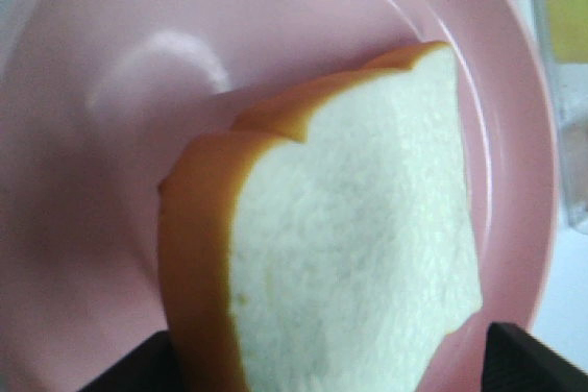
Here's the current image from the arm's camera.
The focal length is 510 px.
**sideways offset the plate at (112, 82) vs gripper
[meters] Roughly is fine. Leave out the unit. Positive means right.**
-0.06

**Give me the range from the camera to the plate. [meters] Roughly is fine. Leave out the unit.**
0.13

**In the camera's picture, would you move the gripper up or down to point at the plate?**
up

